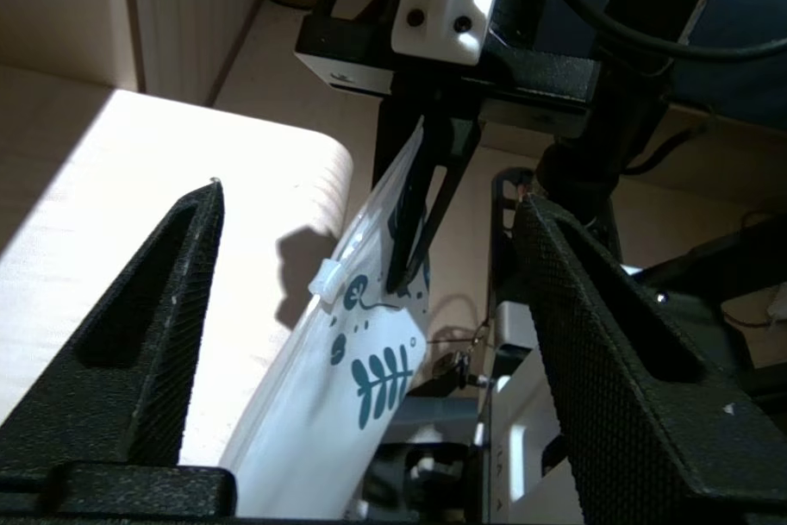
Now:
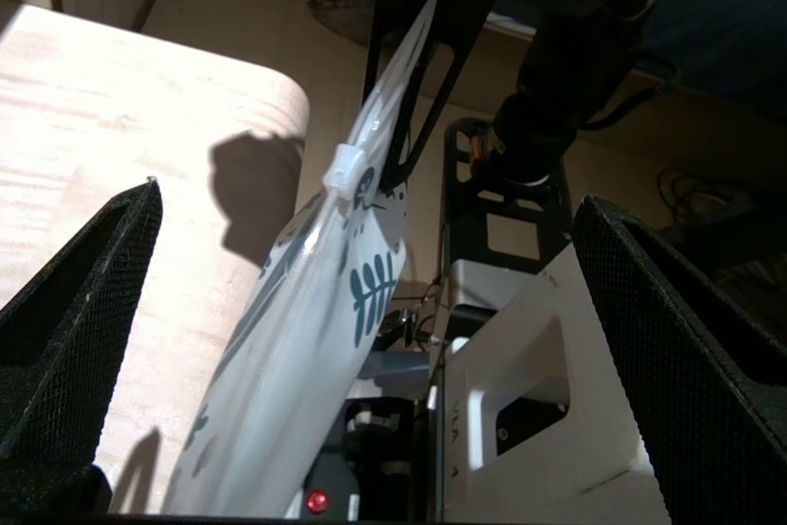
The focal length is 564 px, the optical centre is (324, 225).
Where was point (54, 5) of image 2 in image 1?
[140, 87]
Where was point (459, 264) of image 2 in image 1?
[505, 305]
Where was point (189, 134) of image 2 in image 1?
[246, 190]
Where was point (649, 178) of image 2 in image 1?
[731, 222]
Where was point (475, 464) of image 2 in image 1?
[516, 494]
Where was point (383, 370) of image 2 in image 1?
[442, 416]
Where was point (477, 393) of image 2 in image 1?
[518, 428]
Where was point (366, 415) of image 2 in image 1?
[429, 462]
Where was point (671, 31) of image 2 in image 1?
[738, 72]
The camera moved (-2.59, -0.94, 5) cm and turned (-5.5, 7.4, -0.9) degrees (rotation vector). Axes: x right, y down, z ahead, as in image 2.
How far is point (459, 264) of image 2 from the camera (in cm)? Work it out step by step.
In image 1: (505, 305)
Lens distortion: small
Without the rotation = (505, 305) rotated by (5.5, -7.4, 0.9) degrees = (425, 251)
Parallax in x = 425 - 459 = -34 px
Pixels from centre = 425 - 324 = 101 px
Depth = (focal length * move right - pixels from centre * move ahead) / parallax = (564 * (-2.59) - 101 * 5) / (-34) = (-1460.76 - 505) / (-34) = -1965.76 / (-34) = 57.8 cm
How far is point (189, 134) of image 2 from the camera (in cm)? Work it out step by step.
In image 1: (246, 190)
Lens distortion: small
Without the rotation = (246, 190) rotated by (5.5, -7.4, 0.9) degrees = (170, 132)
Parallax in x = 170 - 189 = -19 px
Pixels from centre = 170 - 324 = -154 px
Depth = (focal length * move right - pixels from centre * move ahead) / parallax = (564 * (-2.59) - (-154) * 5) / (-19) = (-1460.76 - (-770)) / (-19) = -690.76 / (-19) = 36.4 cm
